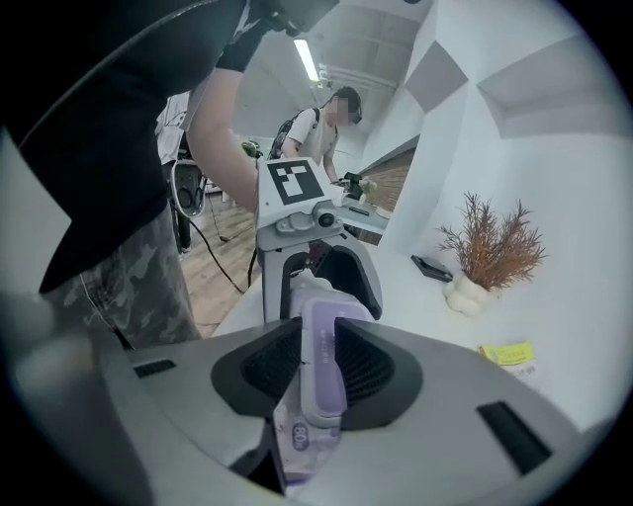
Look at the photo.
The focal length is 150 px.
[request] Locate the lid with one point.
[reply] [323, 346]
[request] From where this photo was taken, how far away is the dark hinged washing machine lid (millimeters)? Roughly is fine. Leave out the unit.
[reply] Not found
